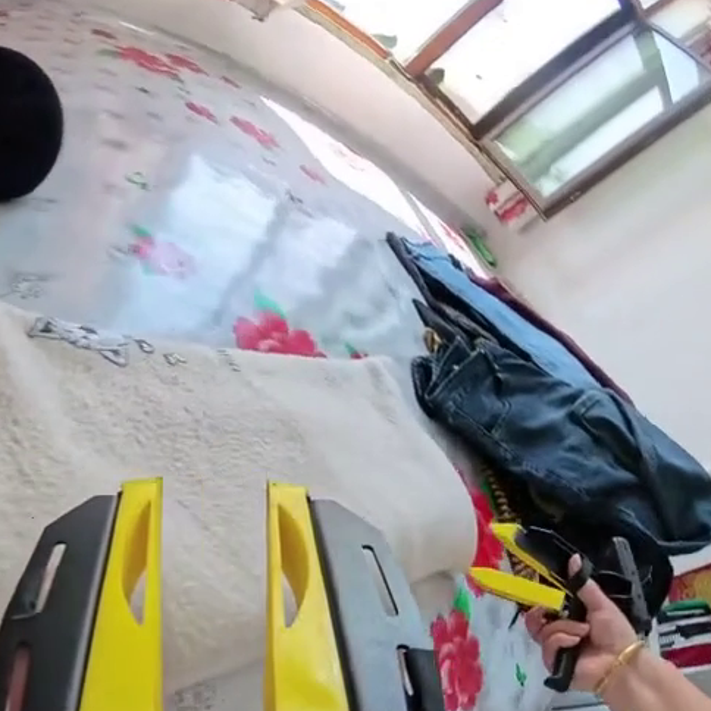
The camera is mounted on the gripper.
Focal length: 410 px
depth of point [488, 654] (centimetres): 44.8
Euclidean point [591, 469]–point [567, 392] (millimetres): 170
